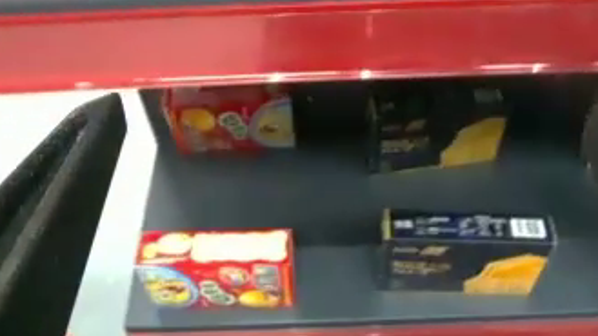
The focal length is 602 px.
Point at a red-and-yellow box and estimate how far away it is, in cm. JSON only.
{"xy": [215, 271], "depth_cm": 57.8}
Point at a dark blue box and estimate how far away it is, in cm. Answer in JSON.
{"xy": [468, 251], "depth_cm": 58.1}
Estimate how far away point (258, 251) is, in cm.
57.0
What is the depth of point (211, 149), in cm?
74.9
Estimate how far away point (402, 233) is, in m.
0.574
